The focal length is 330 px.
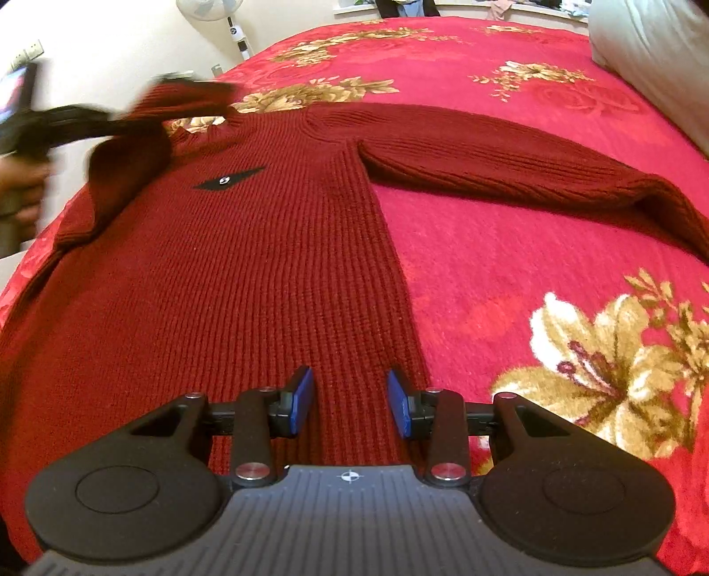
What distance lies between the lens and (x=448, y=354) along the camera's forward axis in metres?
0.172

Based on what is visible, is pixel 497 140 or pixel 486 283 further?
pixel 497 140

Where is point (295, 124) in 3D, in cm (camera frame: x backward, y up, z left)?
(-35.9, 20.8, 6.6)

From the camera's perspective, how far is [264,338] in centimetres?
16.5

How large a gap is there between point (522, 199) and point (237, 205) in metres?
0.239

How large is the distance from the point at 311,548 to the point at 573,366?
0.170m

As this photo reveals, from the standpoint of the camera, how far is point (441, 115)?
313 mm

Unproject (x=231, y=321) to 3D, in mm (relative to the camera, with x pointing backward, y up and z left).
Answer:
(-175, -13, 65)

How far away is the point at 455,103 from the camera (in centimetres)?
36.6

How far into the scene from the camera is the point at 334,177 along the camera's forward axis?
26.7 cm

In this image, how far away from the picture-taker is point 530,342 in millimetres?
165

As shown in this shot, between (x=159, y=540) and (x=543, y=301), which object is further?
(x=543, y=301)

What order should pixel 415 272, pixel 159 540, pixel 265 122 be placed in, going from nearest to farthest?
pixel 159 540 < pixel 415 272 < pixel 265 122

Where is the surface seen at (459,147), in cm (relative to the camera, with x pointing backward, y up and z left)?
(-26.5, 13.4, -9.7)

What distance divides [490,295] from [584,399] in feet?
0.278

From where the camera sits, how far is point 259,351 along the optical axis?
16.0cm

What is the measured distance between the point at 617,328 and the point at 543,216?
0.104 m

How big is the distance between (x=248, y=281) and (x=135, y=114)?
0.954 feet

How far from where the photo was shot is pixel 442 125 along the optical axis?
0.976 feet

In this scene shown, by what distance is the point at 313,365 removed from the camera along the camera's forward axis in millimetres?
151

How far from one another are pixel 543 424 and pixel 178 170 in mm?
439

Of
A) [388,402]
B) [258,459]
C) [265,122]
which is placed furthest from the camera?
[265,122]

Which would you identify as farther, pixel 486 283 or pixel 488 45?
pixel 488 45
